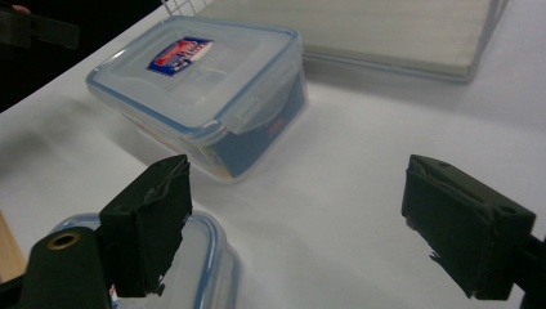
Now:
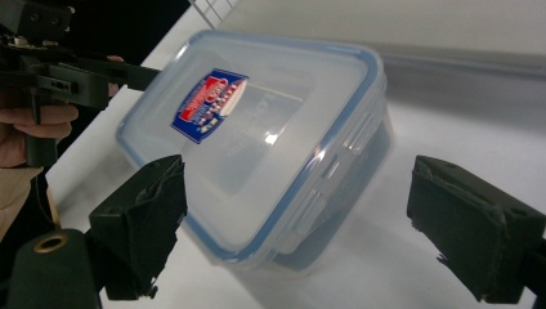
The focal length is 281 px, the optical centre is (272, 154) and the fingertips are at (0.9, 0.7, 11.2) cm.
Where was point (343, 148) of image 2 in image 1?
[273, 77]
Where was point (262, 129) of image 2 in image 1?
[220, 67]
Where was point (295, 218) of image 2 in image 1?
[240, 111]
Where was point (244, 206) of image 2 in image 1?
[205, 104]
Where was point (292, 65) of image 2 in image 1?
[245, 35]
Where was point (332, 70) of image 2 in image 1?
[271, 38]
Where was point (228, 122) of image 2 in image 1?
[196, 64]
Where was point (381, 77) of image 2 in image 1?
[300, 42]
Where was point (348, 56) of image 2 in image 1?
[281, 32]
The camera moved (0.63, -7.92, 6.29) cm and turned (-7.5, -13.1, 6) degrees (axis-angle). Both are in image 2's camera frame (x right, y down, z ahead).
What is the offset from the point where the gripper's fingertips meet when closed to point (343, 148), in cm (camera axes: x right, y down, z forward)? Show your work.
Match in image 1: (273, 77)
Lens distortion: small
With the camera's turn undone = (273, 77) rotated by (7.5, 13.1, -6) degrees = (329, 30)
Shift in y = 30 - 148 = -118 px
Pixels from centre = 30 - 154 = -124 px
Depth = (focal length * move down - pixels from centre * move ahead) / shift = (281 * (-7.92) - (-124) * 6.29) / (-118) = (-2225.52 - (-779.96)) / (-118) = -1445.56 / (-118) = 12.3 cm
Right of the camera = (x - centre x) * depth / focal length = (343 - 272) * 12.3 / 281 = 3.1 cm
Down from the camera = (y - centre y) * depth / focal length = (148 - 154) * 12.3 / 281 = -0.3 cm
Offset = (right, down, depth) - fingertips = (3.1, -0.3, 12.3) - (0.9, 0.7, 11.2) = (2.2, -1.0, 1.1) cm
Would closing now pinch that exact spot? maybe
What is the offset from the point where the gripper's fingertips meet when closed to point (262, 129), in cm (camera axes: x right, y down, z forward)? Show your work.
Match in image 1: (220, 67)
Lens distortion: small
With the camera's turn undone = (220, 67) rotated by (7.5, 13.1, -6) degrees = (273, 30)
Shift in y = 30 - 129 = -99 px
Pixels from centre = 30 - 154 = -124 px
Depth = (focal length * move down - pixels from centre * move ahead) / shift = (281 * (-7.92) - (-124) * 6.29) / (-99) = (-2225.52 - (-779.96)) / (-99) = -1445.56 / (-99) = 14.6 cm
Right of the camera = (x - centre x) * depth / focal length = (262 - 272) * 14.6 / 281 = -0.5 cm
Down from the camera = (y - centre y) * depth / focal length = (129 - 154) * 14.6 / 281 = -1.3 cm
Offset = (right, down, depth) - fingertips = (-0.5, -1.3, 14.6) - (0.9, 0.7, 11.2) = (-1.4, -2.0, 3.4) cm
Would closing now pinch that exact spot? no
